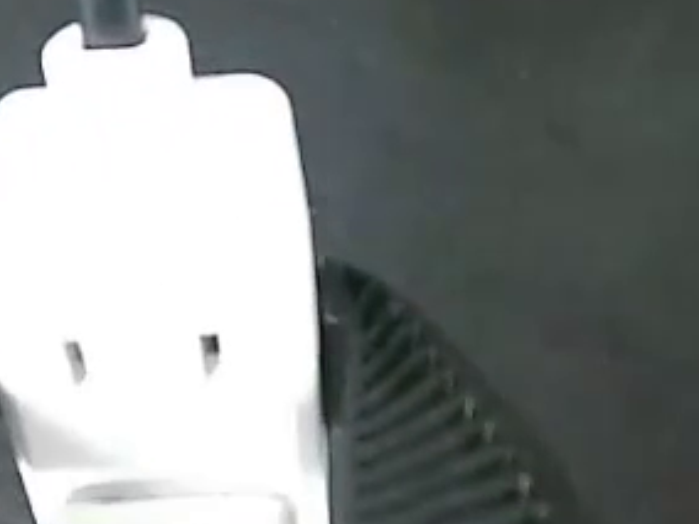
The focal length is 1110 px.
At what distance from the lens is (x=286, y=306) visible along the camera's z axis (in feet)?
0.366

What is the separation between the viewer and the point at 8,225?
0.107 meters

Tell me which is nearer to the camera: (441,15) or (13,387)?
(13,387)

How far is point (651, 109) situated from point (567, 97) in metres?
0.015

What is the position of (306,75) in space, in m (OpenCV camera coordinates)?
(-0.007, -0.033, 0.193)

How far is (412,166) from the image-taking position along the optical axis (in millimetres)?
203

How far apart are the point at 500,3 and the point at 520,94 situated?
17mm

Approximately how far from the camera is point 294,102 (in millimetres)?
195

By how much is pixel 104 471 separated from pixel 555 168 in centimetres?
11.5

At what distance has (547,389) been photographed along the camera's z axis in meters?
0.228

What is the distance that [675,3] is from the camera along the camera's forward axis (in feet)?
0.640

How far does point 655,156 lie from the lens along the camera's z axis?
208 millimetres

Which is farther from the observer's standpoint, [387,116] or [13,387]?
[387,116]

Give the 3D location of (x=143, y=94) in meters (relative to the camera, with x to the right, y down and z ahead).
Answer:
(-0.021, -0.017, 0.111)

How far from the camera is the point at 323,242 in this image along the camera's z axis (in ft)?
0.683

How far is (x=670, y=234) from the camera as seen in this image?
0.215 metres

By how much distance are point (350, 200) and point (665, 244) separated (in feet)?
0.194

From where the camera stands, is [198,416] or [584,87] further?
[584,87]

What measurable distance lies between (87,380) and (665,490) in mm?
159

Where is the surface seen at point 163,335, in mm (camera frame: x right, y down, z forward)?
(-18, 7, 111)

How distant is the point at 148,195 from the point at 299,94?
91 millimetres
